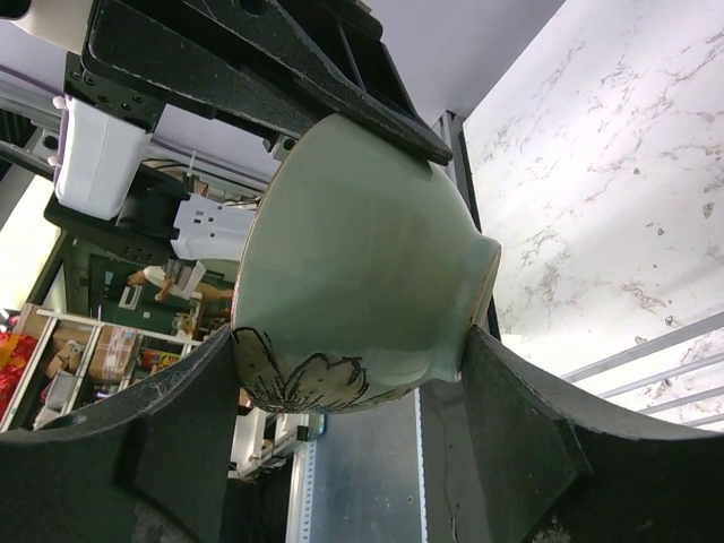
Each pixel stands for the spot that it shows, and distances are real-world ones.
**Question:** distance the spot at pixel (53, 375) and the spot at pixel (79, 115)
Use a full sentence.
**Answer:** The distance of the spot at pixel (53, 375) from the spot at pixel (79, 115) is about 398.4 cm.

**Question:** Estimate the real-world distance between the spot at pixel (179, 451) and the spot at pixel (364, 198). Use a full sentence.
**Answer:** The vector from the spot at pixel (179, 451) to the spot at pixel (364, 198) has a length of 8.0 cm.

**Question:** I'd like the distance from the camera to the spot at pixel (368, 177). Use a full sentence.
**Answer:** The spot at pixel (368, 177) appears at a camera distance of 13.3 cm.

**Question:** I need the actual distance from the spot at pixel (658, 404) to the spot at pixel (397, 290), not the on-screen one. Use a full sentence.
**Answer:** The spot at pixel (658, 404) and the spot at pixel (397, 290) sit about 27.3 cm from each other.

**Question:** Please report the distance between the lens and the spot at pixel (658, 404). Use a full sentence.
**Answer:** From the look of it, the spot at pixel (658, 404) is 30.3 cm from the camera.

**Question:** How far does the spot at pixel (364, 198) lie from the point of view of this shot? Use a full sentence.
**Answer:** The spot at pixel (364, 198) sits 13.0 cm from the camera.

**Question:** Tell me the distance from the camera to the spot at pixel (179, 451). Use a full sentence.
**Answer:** The photo places the spot at pixel (179, 451) at a depth of 8.9 cm.

